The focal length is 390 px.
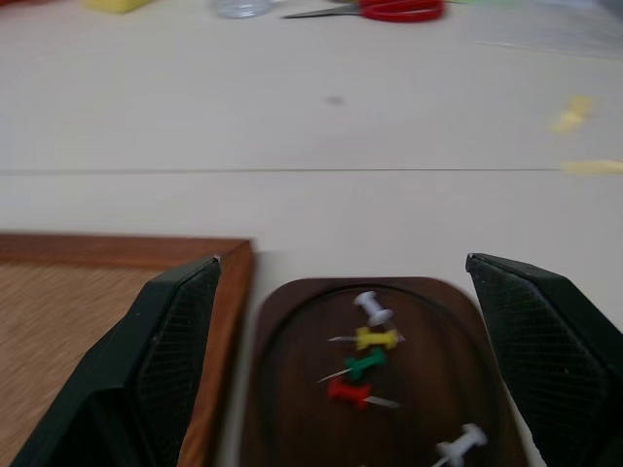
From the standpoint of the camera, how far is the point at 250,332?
0.15m

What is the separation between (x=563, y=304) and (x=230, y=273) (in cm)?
12.6

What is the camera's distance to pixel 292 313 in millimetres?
156

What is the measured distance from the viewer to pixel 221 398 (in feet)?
0.44

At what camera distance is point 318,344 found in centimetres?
14.7

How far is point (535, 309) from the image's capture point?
2.87 inches

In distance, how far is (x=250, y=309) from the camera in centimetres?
16.6

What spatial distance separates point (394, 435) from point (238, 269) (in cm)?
8.8

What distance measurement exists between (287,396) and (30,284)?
12.6 cm

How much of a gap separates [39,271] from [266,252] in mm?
104

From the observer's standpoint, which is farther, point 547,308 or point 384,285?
point 384,285

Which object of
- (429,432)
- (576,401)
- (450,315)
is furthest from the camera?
(450,315)

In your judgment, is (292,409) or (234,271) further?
(234,271)

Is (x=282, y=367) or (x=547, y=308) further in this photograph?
(x=282, y=367)

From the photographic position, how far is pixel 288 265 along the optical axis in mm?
184

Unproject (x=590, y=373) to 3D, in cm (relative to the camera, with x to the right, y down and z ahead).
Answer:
(4.5, 2.2, 6.0)

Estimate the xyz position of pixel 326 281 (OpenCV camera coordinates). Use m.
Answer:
(0.009, 0.021, 0.167)

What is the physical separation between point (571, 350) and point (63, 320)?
172mm

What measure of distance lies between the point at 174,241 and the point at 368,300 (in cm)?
9.2

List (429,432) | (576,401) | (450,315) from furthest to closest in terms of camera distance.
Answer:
(450,315) > (429,432) > (576,401)

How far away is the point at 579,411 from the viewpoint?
6.2cm

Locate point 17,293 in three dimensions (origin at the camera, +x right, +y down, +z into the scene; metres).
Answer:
(-0.127, 0.026, 0.167)

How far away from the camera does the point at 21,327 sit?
0.15 meters
